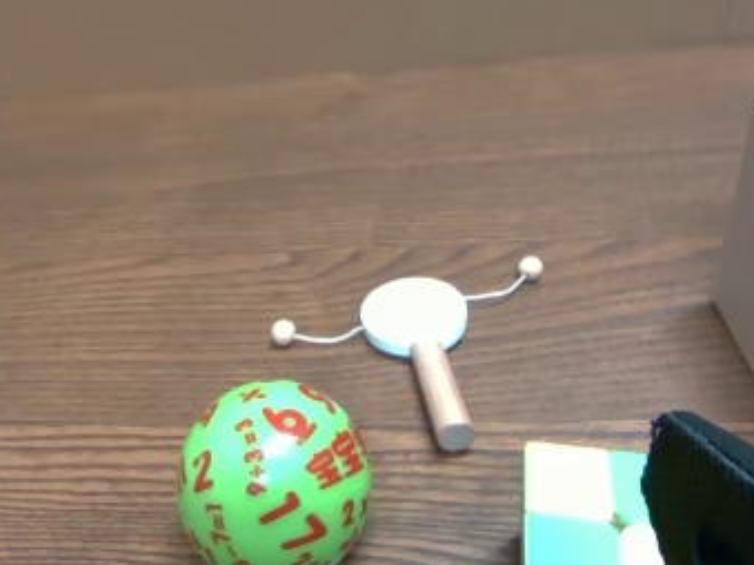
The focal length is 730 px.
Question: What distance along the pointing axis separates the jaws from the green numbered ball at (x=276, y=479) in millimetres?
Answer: 84 mm

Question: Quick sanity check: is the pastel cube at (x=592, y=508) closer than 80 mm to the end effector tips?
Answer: No

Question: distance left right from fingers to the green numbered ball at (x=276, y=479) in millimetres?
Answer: Left: 6 mm

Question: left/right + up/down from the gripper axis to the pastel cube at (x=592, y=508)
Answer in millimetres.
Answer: Right: 85 mm, then down: 102 mm

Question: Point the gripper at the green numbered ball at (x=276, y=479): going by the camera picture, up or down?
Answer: Down

